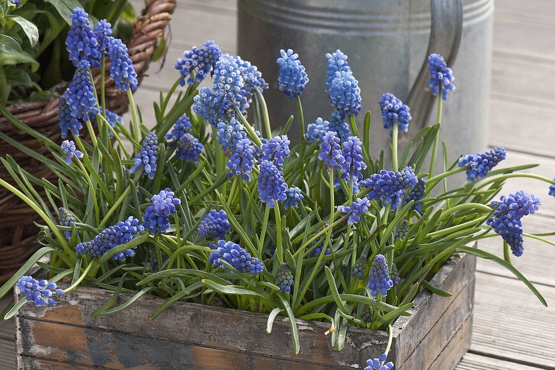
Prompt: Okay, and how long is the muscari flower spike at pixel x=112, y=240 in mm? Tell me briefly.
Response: About 60 mm.

